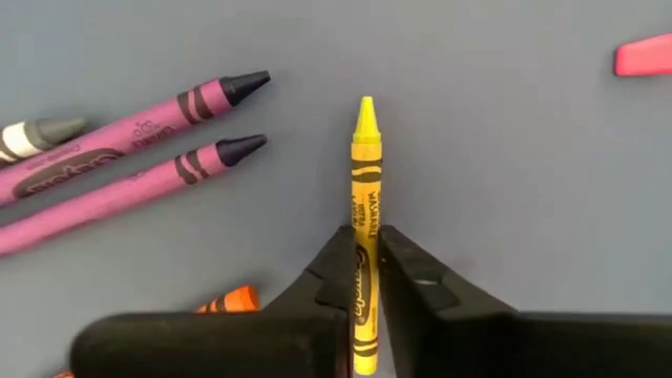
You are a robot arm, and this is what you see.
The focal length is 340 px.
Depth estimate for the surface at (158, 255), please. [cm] 10.3 cm
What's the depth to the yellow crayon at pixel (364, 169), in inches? 3.8 in
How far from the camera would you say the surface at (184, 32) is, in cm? 8.9 cm
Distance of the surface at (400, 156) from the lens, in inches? 4.1 in
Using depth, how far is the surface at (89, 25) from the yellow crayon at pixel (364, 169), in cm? 8.0 cm
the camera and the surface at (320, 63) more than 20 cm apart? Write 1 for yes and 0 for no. 0
